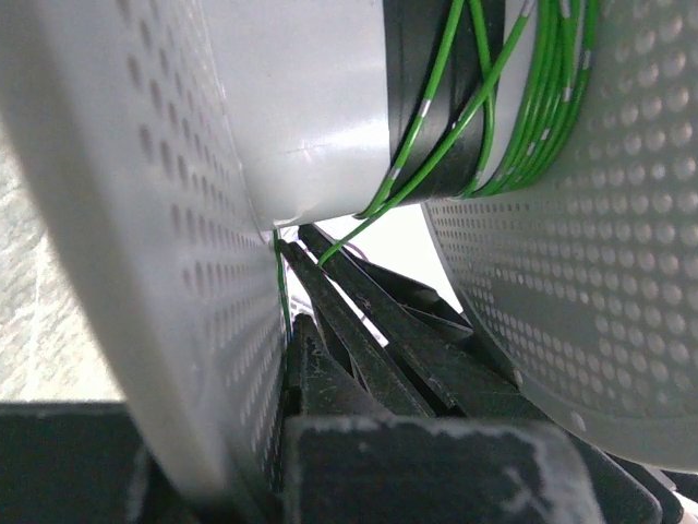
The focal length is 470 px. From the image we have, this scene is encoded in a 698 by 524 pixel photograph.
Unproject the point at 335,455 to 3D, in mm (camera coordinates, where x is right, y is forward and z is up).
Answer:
(-1, 32, -13)

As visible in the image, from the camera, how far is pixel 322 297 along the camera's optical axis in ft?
0.446

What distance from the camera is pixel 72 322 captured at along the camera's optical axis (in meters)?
0.308

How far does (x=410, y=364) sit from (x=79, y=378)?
1.038 feet

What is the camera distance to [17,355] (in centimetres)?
26.9

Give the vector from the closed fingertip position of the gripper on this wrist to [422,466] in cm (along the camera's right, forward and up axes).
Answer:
(2.4, -11.6, 0.4)

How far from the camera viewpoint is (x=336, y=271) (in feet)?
0.460

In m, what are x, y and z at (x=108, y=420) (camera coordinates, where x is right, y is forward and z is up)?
(-0.017, 0.032, -0.011)

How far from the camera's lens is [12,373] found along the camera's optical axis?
0.893 feet

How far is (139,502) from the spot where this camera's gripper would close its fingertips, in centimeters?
11.8

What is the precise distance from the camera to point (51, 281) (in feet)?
0.888

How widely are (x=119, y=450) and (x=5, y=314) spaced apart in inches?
11.01

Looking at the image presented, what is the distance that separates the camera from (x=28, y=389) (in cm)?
29.3

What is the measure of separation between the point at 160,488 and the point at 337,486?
0.014 m

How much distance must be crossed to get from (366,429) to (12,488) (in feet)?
0.079

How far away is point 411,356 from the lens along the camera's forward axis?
134 mm

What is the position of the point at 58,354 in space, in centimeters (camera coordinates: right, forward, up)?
(-20.1, 30.8, -6.4)

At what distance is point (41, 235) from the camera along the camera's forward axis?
0.814 ft

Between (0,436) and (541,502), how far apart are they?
0.037 m
